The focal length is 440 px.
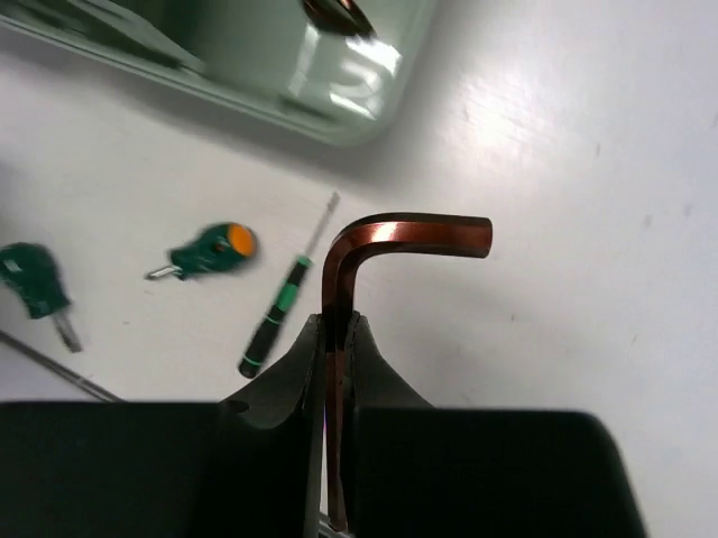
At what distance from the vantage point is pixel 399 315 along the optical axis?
30.5cm

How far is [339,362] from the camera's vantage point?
0.142 metres

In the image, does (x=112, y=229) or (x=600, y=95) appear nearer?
(x=600, y=95)

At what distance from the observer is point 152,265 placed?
338 mm

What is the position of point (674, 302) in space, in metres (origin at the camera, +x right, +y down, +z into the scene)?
(0.193, 0.016, 0.266)

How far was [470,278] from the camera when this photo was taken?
0.290 m

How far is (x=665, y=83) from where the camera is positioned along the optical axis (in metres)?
0.246

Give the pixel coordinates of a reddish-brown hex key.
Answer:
[376,238]

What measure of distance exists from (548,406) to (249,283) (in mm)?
226

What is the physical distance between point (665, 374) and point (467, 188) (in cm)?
17.3

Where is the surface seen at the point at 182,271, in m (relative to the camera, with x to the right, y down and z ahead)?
(-0.124, -0.003, 0.306)

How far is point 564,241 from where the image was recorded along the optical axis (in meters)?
0.273

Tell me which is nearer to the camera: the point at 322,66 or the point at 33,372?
the point at 322,66

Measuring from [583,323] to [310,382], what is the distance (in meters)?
0.245

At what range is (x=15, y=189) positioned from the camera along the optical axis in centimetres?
35.2

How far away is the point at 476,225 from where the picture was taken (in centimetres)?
11.4

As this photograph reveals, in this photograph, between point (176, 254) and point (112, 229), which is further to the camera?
point (112, 229)

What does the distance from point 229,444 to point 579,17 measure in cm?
29.8
